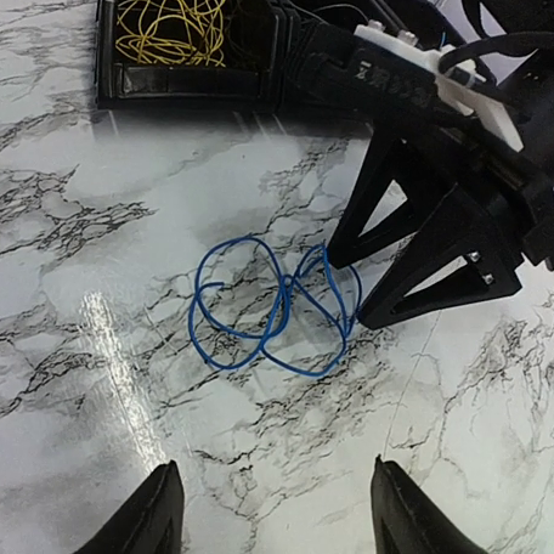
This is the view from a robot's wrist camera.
The marble @ column 49, row 225: how far in front of the fingers, along the direction the hand points?
1. 13.1cm
2. 5.6cm
3. 8.5cm
1. 13.1cm
How big a vertical shift, in the gripper's own frame, aims the gripper at the marble @ column 49, row 225?
1. up: 2.6cm
2. down: 2.6cm
1. up: 2.6cm
Checking alignment with the marble @ column 49, row 225: does the arm go left or right?
1. right
2. left
2. left
